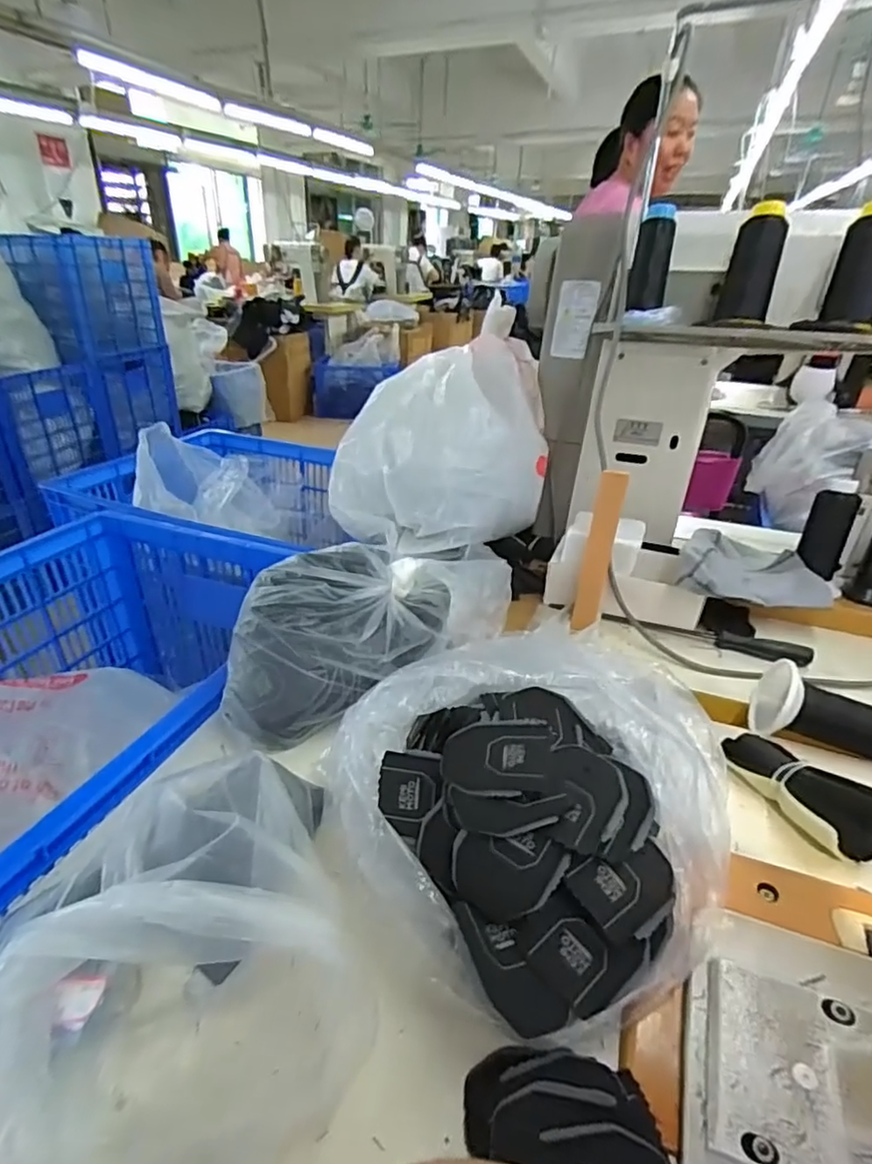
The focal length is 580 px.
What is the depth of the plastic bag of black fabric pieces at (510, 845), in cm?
43.8
